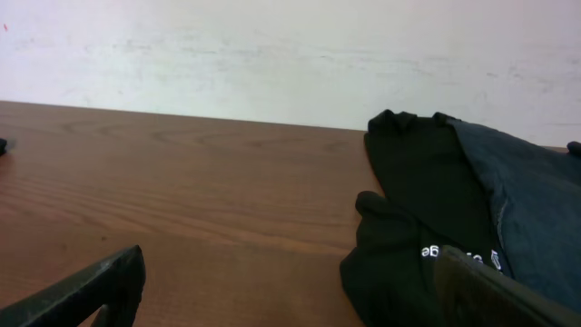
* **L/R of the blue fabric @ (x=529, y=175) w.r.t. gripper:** Right
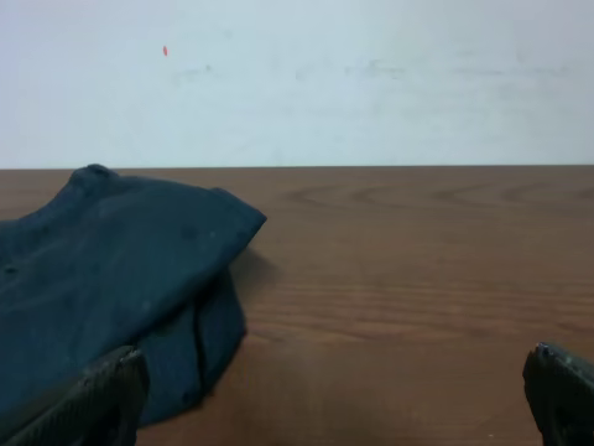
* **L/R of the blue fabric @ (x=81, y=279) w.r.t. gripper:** Left
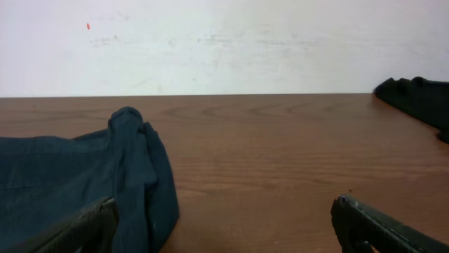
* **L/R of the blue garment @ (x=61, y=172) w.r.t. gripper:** Left
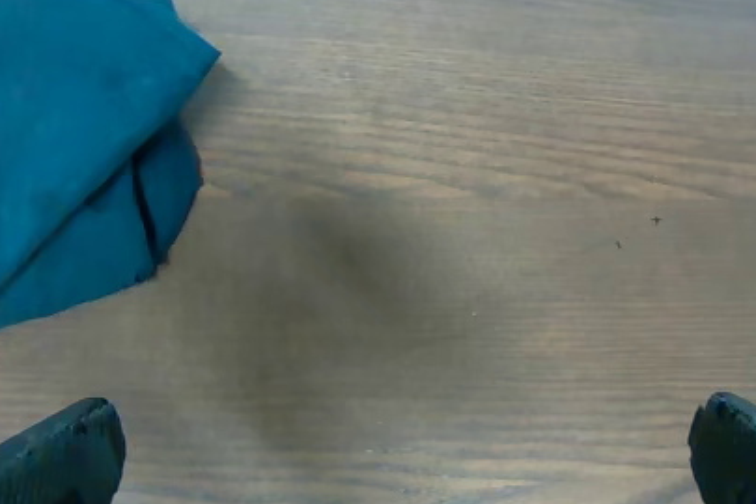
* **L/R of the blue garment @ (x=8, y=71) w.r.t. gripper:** Left
